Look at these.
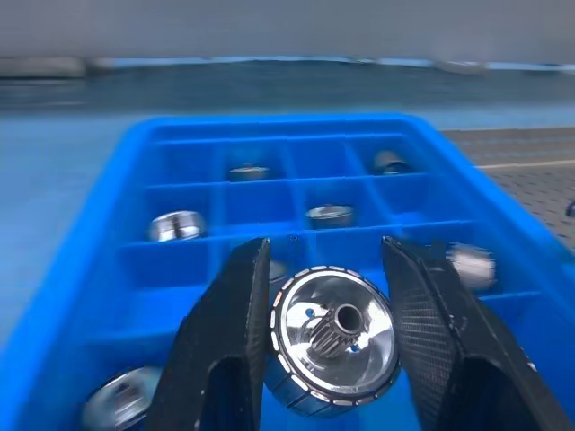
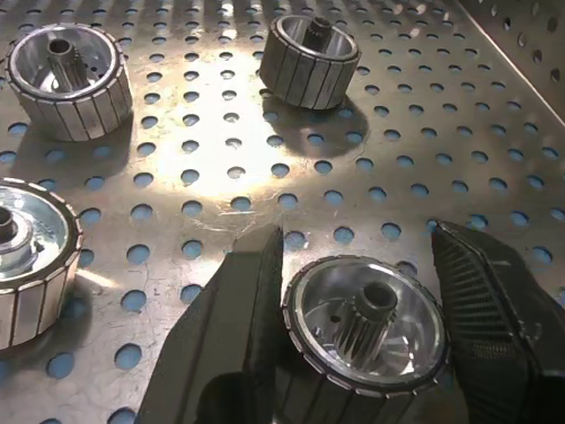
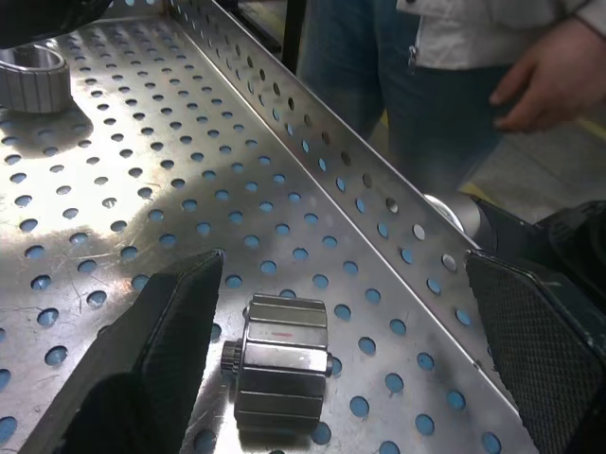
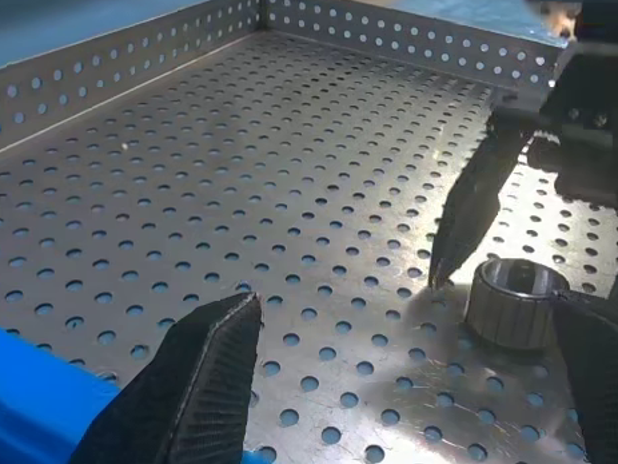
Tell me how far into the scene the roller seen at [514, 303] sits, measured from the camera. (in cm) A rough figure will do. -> 19
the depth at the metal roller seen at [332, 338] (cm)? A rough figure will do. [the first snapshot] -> 9
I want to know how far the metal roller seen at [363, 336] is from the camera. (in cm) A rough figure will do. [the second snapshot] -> 9
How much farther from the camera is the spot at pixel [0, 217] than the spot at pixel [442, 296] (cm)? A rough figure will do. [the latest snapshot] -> 3
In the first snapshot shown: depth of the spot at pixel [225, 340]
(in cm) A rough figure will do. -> 6
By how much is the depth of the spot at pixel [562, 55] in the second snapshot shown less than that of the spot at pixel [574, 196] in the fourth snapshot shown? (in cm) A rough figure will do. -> 3
